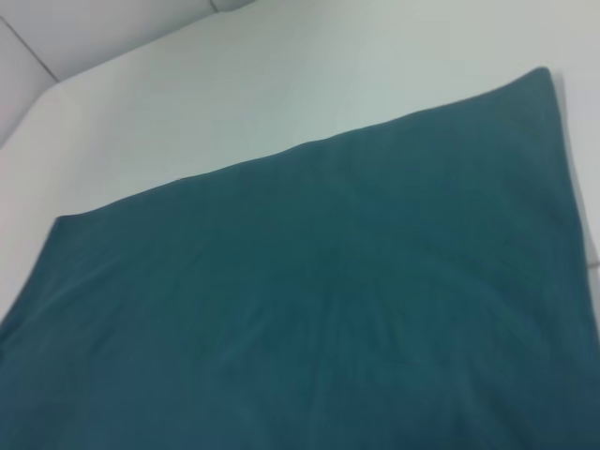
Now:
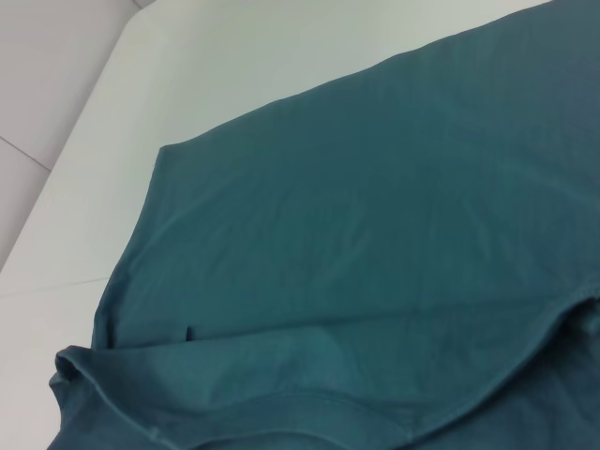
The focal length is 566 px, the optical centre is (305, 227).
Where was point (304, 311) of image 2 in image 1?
[190, 398]
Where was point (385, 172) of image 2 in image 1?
[288, 253]
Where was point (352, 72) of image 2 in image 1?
[263, 156]
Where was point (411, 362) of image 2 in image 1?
out of view
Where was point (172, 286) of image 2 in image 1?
[46, 368]
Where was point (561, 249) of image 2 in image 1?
[454, 337]
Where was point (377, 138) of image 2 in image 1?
[282, 219]
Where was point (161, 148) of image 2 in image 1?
[57, 218]
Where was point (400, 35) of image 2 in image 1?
[311, 125]
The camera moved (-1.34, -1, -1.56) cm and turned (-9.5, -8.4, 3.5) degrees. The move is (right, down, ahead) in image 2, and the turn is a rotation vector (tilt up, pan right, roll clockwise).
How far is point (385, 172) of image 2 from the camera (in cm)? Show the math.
Match in image 1: (288, 253)
Lens distortion: small
Without the rotation = (288, 253) rotated by (9.5, 8.4, -3.5) degrees = (370, 157)
Parallax in x = 370 − 385 = -15 px
Pixels from centre = 370 − 305 = 65 px
Depth = (focal length × move right − pixels from centre × move ahead) / parallax = (566 × (-1.34) − 65 × (-1.56)) / (-15) = (-758.44 − (-101.4)) / (-15) = -657.04 / (-15) = 43.8 cm
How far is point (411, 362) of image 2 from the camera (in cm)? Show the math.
Match in image 1: out of view, so can't triangulate
Depth by eye ≈ 34.3 cm
